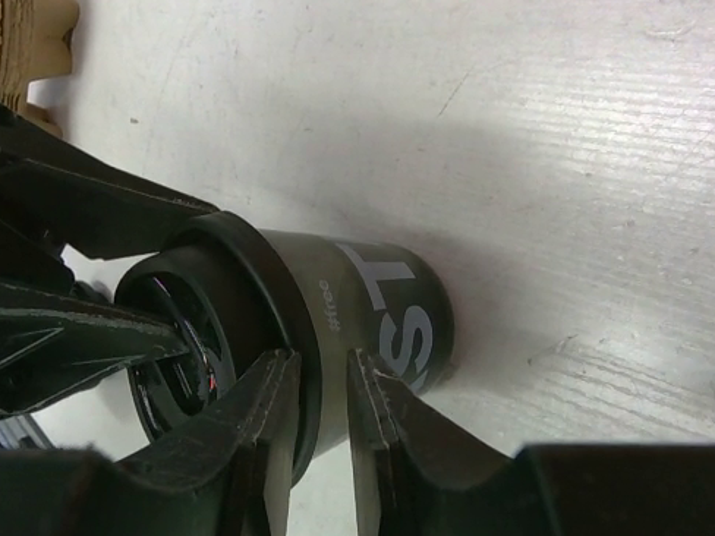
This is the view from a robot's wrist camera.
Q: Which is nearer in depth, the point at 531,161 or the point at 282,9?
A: point at 531,161
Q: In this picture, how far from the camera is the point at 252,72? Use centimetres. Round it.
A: 30
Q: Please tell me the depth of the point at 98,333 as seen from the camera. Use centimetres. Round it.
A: 17
